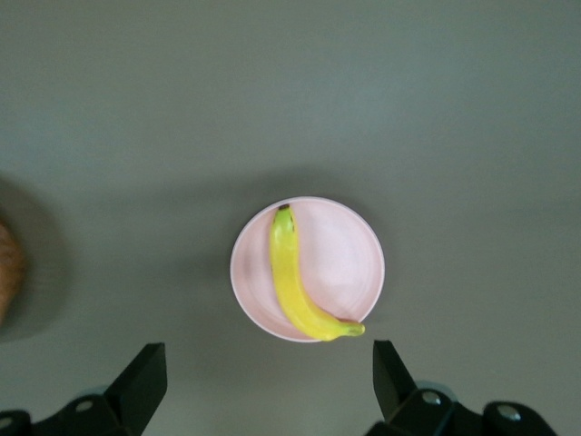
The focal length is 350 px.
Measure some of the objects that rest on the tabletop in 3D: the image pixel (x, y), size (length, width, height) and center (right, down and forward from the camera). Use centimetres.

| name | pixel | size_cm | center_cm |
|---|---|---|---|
| pink plate | [342, 262] | [19.5, 18.6, 2.0] | [2.1, 6.6, 46.2] |

